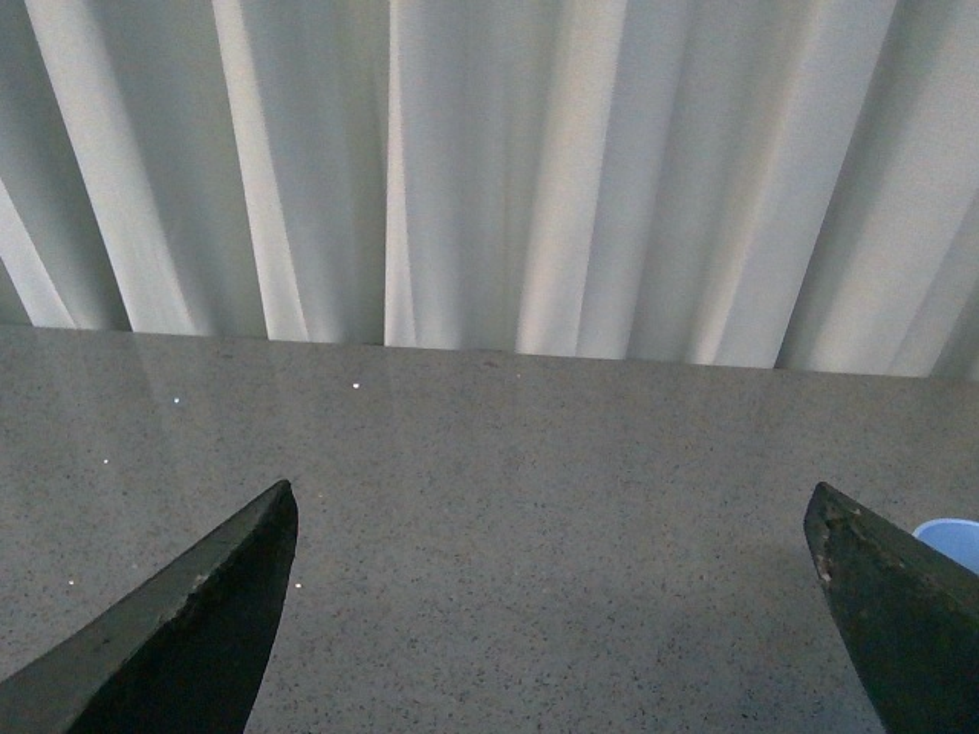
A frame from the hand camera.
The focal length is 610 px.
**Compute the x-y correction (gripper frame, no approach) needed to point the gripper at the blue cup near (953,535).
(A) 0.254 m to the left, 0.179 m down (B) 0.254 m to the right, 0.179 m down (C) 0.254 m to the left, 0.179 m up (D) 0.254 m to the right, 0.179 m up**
B

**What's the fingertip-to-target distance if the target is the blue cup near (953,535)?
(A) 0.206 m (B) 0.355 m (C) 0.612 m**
B

